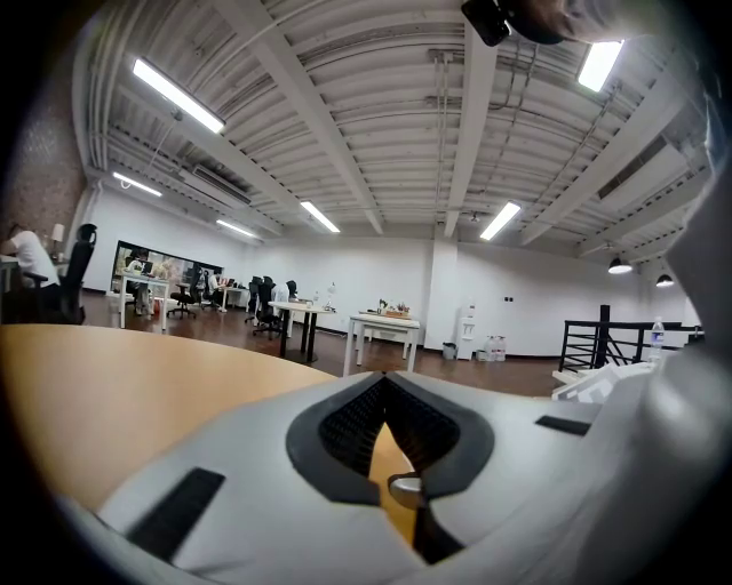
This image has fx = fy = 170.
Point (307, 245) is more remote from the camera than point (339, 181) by 1.69 m.
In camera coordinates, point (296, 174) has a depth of 2.43 m.
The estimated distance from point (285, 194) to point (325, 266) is 1.86 m.
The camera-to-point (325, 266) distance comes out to 4.13 m.
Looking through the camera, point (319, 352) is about 2.45 m away.
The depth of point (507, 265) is 3.27 m.
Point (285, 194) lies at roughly 2.87 m from the camera.
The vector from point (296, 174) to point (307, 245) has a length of 2.04 m.
